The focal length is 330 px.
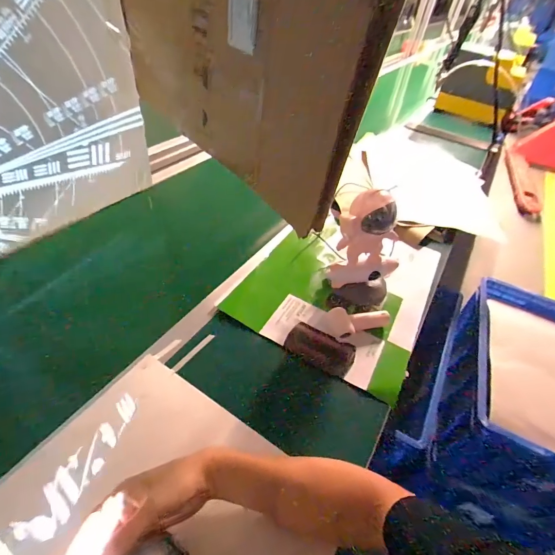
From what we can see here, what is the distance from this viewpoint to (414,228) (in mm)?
966

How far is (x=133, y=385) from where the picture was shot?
1.733ft

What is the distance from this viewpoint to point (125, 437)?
0.468 meters

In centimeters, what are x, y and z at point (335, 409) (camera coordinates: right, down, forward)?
(10.2, 23.4, 58.3)

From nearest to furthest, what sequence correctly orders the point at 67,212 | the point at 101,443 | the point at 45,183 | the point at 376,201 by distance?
the point at 101,443 < the point at 376,201 < the point at 45,183 < the point at 67,212

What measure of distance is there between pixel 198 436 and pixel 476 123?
1.974 metres

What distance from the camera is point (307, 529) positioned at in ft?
1.365

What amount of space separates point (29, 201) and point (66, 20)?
1.190 ft

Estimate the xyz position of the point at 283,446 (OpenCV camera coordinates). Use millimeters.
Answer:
(11, 303, 590)

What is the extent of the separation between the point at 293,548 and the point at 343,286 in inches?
19.03

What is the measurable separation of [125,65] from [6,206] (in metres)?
0.405

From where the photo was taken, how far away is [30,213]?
722 mm

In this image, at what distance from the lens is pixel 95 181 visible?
94.2 cm

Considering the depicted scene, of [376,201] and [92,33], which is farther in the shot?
[92,33]

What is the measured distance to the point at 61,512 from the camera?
0.402 meters

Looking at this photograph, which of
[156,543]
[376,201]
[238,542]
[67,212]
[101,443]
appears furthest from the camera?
[67,212]

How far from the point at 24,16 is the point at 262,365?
0.752 m

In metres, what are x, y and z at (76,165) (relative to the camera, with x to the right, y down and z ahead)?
(-0.463, -0.257, 0.758)

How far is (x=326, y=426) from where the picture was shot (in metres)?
0.582

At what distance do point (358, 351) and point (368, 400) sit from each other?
0.108 metres

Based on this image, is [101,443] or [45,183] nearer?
[101,443]

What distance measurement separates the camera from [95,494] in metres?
0.417

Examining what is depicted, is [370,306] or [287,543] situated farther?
[370,306]
